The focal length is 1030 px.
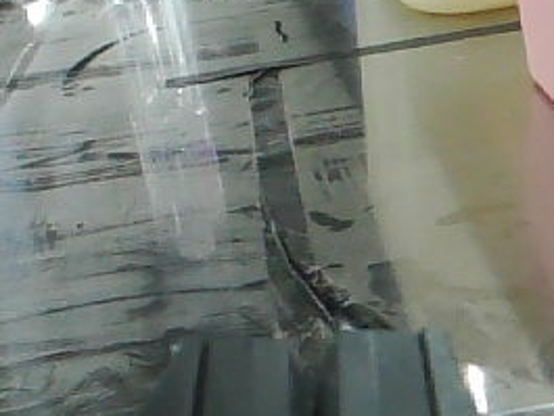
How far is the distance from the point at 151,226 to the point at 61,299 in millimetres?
54

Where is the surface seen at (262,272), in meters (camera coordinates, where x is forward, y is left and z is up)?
(0.344, 0.005, -0.021)

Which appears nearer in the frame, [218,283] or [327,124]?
[218,283]

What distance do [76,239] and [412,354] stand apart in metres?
0.299

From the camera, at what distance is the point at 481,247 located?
338mm

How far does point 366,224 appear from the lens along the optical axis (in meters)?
0.365

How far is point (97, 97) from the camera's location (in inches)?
21.52

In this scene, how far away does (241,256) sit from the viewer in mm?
357

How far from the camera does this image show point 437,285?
0.320 metres

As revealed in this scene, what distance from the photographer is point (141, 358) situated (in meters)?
0.306

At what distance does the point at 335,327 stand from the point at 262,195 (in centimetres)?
10.5

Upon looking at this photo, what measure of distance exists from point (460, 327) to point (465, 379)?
0.026 m

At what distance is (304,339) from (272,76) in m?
0.258

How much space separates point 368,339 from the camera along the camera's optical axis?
10.4cm

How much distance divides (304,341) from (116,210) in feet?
0.442

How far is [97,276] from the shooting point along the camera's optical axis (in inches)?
14.13

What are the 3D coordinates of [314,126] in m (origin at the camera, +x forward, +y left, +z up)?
(0.460, -0.017, 0.037)

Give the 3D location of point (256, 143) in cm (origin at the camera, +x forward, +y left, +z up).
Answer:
(45.2, 0.9, 2.8)

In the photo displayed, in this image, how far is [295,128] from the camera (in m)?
0.461
